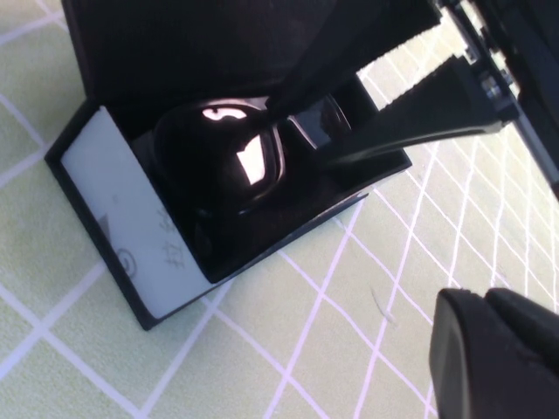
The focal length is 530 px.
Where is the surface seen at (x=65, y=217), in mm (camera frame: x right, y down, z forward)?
(-67, 0, 168)

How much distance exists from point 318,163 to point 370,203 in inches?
3.57

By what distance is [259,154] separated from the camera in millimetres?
192

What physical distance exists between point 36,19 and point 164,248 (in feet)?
0.353

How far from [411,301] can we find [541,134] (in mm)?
140

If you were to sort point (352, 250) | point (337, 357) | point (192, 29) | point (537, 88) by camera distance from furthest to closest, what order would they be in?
point (352, 250), point (337, 357), point (192, 29), point (537, 88)

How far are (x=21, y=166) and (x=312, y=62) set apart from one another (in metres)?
0.101

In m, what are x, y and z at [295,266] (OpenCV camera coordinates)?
(0.008, 0.021, 0.224)

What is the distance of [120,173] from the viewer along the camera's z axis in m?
0.157

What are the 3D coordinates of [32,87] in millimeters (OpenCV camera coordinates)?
(-83, -44, 182)

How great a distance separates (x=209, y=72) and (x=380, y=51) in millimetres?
59

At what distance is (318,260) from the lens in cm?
23.6

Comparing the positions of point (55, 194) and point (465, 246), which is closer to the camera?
point (55, 194)

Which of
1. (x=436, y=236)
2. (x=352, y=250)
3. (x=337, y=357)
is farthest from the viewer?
(x=436, y=236)

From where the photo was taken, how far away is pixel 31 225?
0.525ft

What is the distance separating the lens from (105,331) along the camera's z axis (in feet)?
0.518

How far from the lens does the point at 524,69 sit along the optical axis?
149mm

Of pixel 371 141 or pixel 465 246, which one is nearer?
pixel 371 141

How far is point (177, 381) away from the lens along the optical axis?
0.541ft

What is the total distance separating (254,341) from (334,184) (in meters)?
0.069

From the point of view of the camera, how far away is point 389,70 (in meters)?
0.388

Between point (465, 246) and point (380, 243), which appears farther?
point (465, 246)

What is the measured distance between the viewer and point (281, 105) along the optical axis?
196mm
